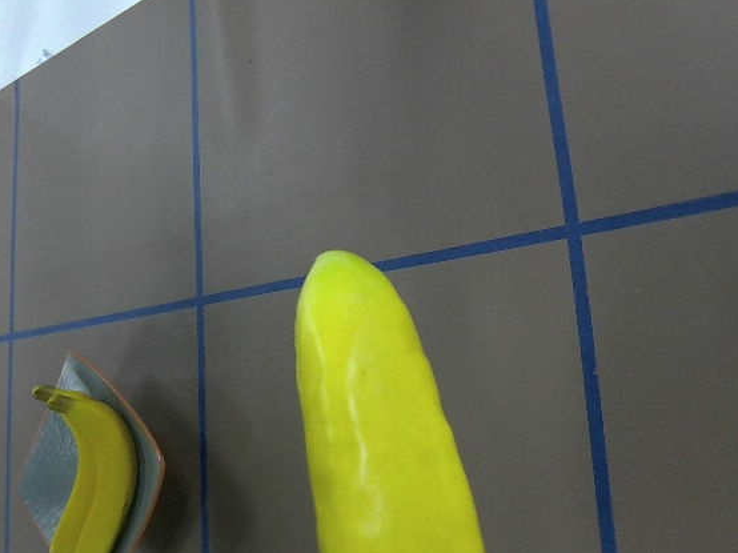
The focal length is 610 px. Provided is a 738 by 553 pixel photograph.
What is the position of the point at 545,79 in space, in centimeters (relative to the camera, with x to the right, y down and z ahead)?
(13.6, -15.2, 47.9)

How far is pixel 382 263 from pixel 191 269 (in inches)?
9.94

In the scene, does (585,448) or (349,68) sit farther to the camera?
(349,68)

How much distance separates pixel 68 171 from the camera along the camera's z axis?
2.770 feet

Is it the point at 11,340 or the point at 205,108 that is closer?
the point at 205,108

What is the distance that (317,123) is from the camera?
0.602 m

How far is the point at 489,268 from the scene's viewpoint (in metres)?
0.487

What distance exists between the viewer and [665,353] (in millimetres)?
411

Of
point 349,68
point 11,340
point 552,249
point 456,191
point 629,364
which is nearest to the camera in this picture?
point 629,364

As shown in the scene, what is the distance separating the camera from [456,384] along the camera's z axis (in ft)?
1.614

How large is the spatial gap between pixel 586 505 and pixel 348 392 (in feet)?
1.139

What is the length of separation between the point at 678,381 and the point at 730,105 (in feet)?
0.602

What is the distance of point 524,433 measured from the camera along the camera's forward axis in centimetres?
45.7

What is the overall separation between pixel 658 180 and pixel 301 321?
1.151ft

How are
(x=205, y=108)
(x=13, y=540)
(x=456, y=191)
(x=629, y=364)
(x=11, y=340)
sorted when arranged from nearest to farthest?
(x=629, y=364) → (x=456, y=191) → (x=205, y=108) → (x=13, y=540) → (x=11, y=340)

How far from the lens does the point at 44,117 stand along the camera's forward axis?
895 millimetres

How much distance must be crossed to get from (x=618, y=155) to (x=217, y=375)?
0.435 metres

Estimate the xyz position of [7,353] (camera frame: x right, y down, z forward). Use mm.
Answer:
(-529, 113, 886)

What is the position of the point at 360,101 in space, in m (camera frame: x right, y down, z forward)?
(-0.008, -0.162, 0.576)

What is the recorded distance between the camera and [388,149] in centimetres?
55.3

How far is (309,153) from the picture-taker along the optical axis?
0.604 meters

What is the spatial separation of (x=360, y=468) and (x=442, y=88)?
1.451 feet

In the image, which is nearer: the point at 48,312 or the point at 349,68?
the point at 349,68
